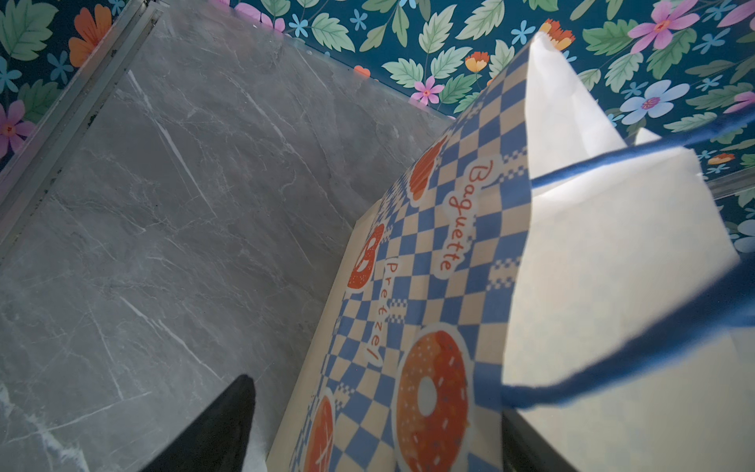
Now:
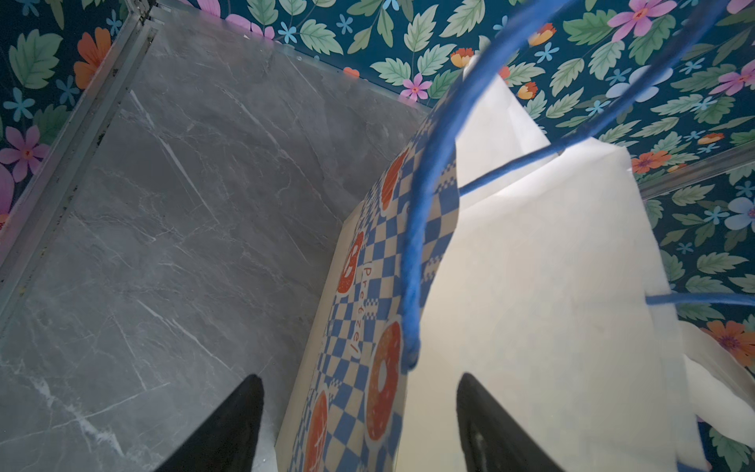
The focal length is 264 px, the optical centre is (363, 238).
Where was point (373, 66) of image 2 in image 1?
[385, 66]
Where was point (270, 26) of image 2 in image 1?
[281, 18]
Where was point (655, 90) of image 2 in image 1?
[669, 106]
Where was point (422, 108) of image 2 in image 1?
[433, 112]
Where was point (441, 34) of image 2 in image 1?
[457, 36]
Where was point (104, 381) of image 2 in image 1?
[75, 388]
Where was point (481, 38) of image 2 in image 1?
[498, 42]
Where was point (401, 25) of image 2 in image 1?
[417, 24]
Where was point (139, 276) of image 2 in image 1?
[123, 270]
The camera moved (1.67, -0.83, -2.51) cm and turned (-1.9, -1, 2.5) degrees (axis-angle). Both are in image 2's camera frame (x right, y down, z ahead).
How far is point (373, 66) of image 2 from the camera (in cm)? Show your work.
Same point in image 1: (385, 66)
Lens distortion: small, but non-square pixels can throw off triangulation
Depth ≈ 49.3 cm
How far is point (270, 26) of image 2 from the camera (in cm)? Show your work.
Same point in image 1: (281, 18)
Lens distortion: small, but non-square pixels can throw off triangulation
Depth ≈ 45.0 cm
